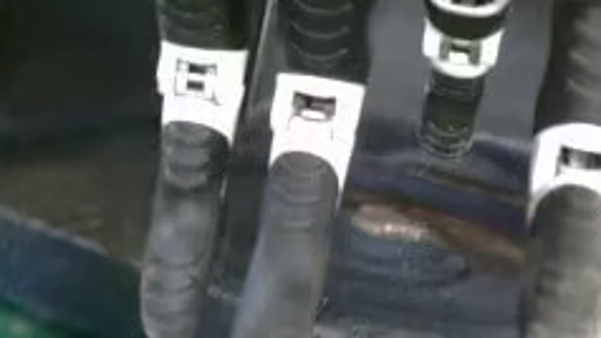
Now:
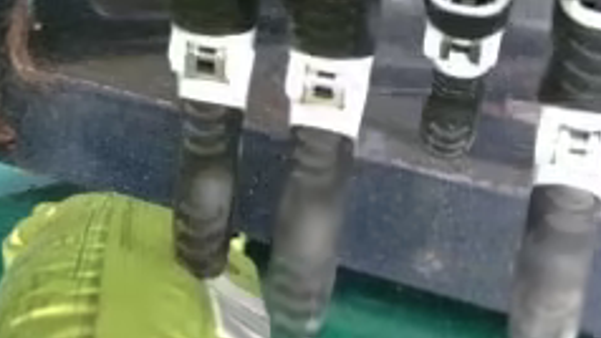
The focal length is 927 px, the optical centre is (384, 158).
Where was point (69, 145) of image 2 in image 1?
out of view
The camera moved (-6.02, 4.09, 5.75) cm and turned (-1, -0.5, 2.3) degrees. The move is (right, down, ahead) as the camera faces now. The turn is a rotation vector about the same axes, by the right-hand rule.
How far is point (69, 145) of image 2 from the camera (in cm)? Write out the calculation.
In image 1: out of view, so can't triangulate
Depth: about 28.0 cm
